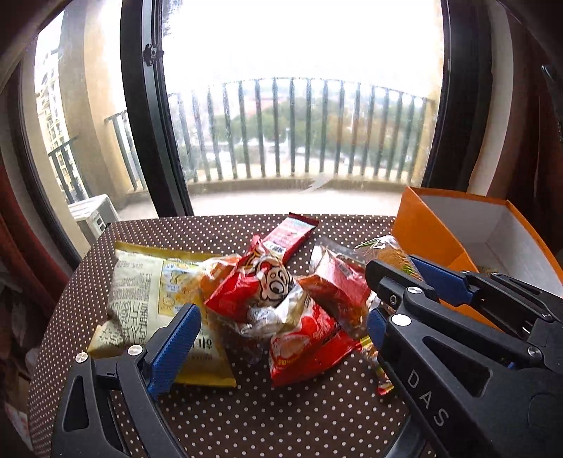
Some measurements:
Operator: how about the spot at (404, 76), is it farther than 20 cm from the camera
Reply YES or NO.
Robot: YES
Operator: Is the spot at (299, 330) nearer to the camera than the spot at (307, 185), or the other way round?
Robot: Between the spot at (307, 185) and the spot at (299, 330), the one closer to the camera is the spot at (299, 330).
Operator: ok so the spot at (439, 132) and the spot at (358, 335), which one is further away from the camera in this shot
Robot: Between the spot at (358, 335) and the spot at (439, 132), the one that lies farther from the camera is the spot at (439, 132).
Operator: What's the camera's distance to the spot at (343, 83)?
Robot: By my estimate, the spot at (343, 83) is 37.1 cm from the camera.
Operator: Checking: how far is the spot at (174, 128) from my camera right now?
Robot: The distance between the lens and the spot at (174, 128) is 42.5 cm.
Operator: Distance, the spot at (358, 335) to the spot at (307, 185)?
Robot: From the spot at (358, 335) to the spot at (307, 185) it is 43.0 cm.
